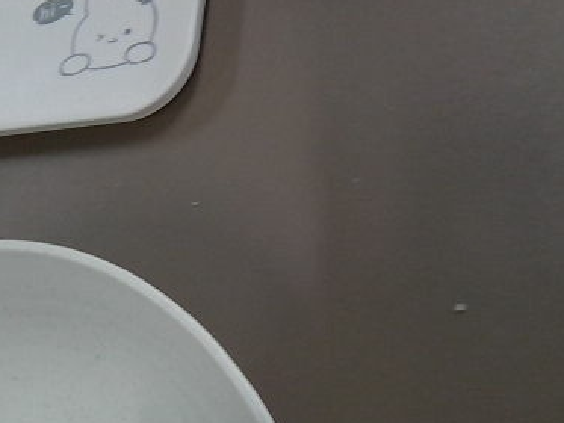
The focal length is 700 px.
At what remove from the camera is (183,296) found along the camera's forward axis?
297mm

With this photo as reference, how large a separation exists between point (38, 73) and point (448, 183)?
0.768 ft

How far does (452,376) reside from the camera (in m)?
0.241

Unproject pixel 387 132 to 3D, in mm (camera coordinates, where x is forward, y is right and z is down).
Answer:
(285, 42, -32)

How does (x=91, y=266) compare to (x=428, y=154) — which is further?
(x=428, y=154)

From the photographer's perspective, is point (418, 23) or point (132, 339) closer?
point (132, 339)

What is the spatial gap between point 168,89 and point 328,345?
5.54 inches

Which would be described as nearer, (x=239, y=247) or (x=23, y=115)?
(x=239, y=247)

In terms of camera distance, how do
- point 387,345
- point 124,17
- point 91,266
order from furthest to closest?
point 124,17 → point 387,345 → point 91,266

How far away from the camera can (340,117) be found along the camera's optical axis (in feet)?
0.970

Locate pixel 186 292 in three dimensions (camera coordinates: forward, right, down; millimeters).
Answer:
(297, -41, 35)

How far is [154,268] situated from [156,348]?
0.402 feet

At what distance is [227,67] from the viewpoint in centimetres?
33.0

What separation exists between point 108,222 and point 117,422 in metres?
0.150

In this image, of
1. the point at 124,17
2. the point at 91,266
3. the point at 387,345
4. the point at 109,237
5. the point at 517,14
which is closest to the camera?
the point at 91,266

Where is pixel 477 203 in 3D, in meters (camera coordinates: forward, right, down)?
(0.260, 0.072, -0.003)

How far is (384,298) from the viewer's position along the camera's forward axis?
261mm

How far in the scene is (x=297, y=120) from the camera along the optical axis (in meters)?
0.304

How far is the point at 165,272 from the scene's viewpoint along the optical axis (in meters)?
0.305

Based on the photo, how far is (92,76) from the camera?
0.362 metres

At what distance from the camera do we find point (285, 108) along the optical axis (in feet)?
1.014

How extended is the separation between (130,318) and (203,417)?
0.034 meters

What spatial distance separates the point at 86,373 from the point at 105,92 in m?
0.194
